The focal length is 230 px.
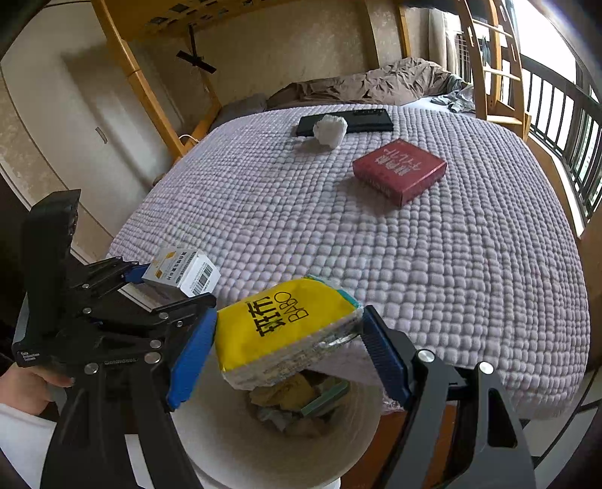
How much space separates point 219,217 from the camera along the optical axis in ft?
0.96

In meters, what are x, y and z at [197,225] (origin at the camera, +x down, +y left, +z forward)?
(-0.037, 0.125, 0.297)

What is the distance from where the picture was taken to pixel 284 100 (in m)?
1.56

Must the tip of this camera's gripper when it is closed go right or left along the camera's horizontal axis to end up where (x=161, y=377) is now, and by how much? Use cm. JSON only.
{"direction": "left", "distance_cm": 4.6}

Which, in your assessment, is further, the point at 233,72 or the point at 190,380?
the point at 233,72

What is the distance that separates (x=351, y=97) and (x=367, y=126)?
1.39 m

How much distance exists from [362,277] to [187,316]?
5.49 inches

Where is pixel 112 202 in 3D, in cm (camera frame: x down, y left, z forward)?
(-31.9, 113.3, 114.5)

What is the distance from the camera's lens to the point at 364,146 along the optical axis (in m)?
0.30

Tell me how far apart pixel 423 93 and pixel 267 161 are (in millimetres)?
1816

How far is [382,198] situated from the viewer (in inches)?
9.24

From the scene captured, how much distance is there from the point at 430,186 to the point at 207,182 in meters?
0.33

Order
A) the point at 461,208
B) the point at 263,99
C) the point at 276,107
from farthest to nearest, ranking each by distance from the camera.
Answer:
the point at 263,99 → the point at 276,107 → the point at 461,208

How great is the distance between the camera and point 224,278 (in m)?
0.23

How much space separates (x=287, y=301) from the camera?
0.12 meters

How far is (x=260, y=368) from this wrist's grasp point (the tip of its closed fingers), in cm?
4.1

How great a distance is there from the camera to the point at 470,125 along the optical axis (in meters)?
0.28

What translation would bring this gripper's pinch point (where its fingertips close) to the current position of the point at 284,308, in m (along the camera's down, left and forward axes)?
(-0.008, 0.004, -0.012)

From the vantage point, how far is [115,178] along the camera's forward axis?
1166mm

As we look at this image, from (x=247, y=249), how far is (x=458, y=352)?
8.65 inches

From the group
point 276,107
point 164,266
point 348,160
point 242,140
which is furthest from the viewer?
point 276,107

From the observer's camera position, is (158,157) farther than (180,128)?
No

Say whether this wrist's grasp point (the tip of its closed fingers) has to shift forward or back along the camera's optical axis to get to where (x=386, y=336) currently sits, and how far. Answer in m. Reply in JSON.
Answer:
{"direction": "back", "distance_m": 0.045}

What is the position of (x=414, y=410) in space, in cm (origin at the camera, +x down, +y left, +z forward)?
(4.5, -3.6, 4.8)

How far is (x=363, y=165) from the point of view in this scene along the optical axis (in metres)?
0.24

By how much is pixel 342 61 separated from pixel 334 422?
273.8 cm

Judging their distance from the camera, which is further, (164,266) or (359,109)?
(359,109)
